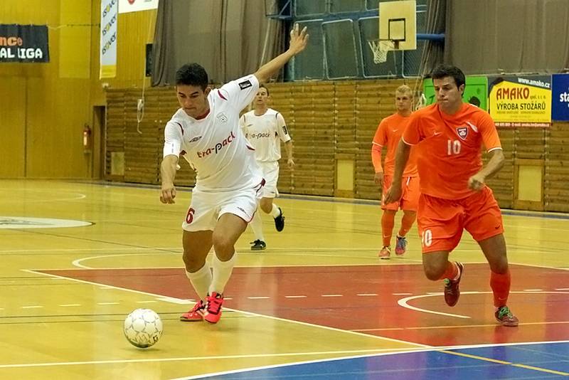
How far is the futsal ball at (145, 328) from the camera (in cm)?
737.5
